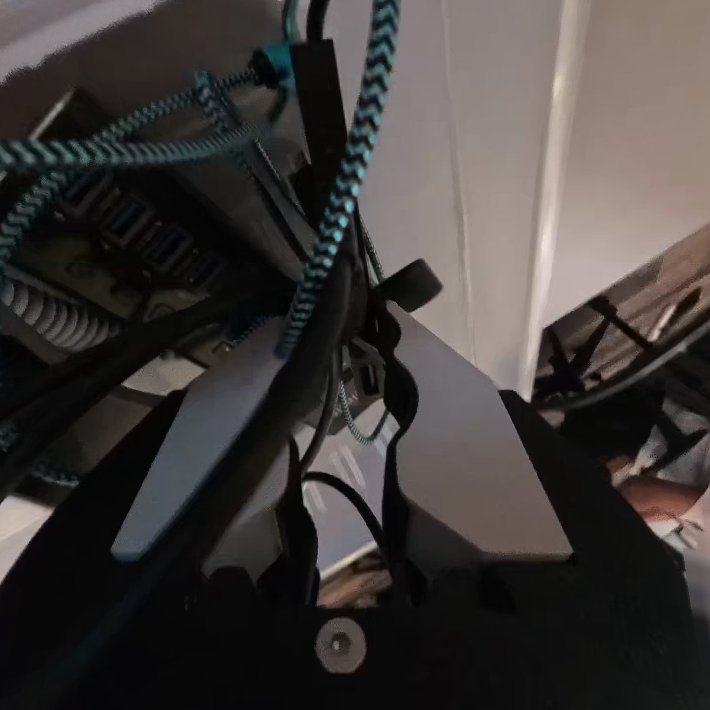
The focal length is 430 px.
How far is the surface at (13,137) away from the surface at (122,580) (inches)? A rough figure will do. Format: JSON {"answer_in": 5}
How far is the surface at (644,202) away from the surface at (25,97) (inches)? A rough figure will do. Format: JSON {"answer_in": 13}
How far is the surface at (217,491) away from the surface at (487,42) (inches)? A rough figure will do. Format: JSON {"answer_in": 7}
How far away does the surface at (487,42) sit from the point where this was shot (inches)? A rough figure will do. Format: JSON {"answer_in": 7}
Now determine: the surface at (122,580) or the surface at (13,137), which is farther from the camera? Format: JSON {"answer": "surface at (13,137)"}
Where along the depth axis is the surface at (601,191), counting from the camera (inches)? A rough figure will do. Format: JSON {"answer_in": 10}
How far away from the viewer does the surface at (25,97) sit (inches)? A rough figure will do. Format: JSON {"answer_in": 5}
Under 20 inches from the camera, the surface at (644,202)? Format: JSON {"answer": true}
